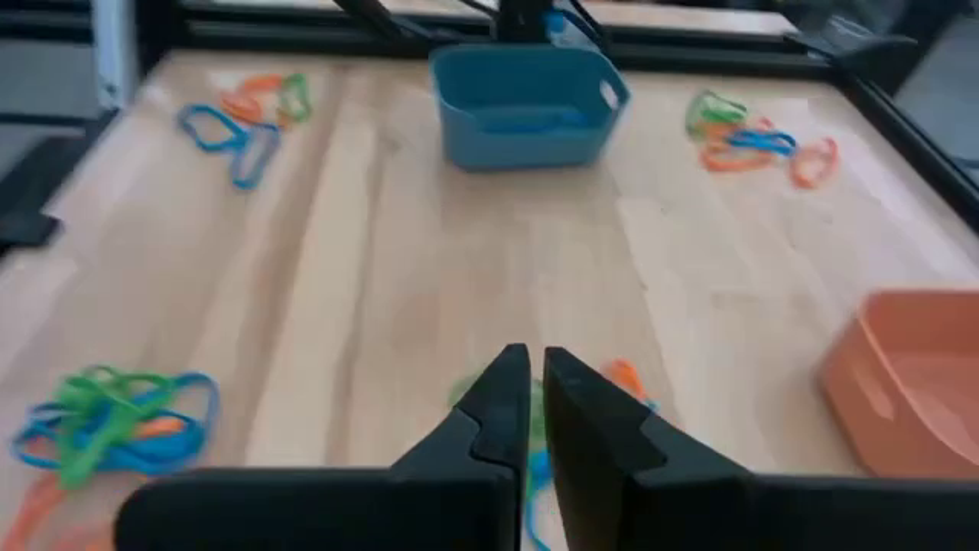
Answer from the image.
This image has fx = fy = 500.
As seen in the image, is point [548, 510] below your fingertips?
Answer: Yes.
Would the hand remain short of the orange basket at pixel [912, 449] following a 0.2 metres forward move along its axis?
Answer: no
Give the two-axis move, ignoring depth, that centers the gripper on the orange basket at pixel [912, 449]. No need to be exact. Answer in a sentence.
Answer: The alignment correction needed for the orange basket at pixel [912, 449] in the tool frame is 0.19 metres to the right and 0.10 metres down.
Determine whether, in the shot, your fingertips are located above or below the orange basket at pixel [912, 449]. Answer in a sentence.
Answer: In the shot, the fingertips are above the orange basket at pixel [912, 449].
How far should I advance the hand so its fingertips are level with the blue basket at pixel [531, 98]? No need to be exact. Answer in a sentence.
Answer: The remaining forward travel before the fingers are even with the blue basket at pixel [531, 98] is 0.39 metres.
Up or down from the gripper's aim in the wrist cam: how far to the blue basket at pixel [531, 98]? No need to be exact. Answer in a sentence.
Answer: From the hand camera's perspective, the blue basket at pixel [531, 98] is offset from the gripper centerline by 0.05 metres up.
